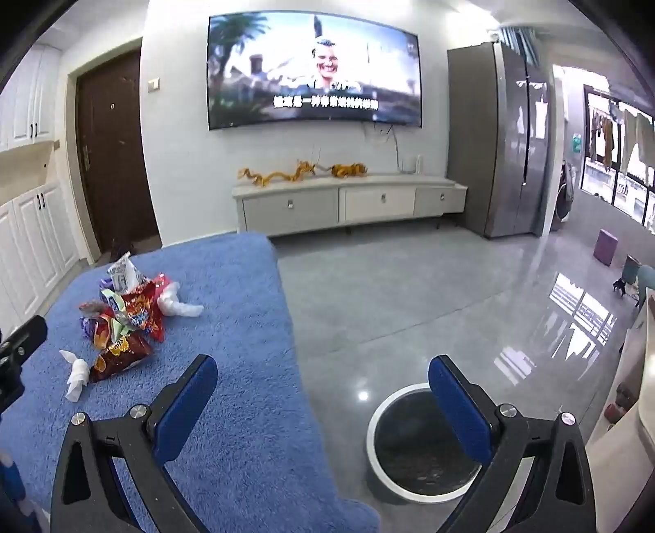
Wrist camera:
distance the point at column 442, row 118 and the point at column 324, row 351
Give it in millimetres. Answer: I'd say 1896 mm.
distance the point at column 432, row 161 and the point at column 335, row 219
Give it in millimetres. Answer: I'd say 1004 mm.
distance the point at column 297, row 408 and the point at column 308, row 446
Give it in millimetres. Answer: I'd say 36 mm.
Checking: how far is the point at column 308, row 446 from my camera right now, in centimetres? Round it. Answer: The camera is 16 cm from the point at column 308, row 446.
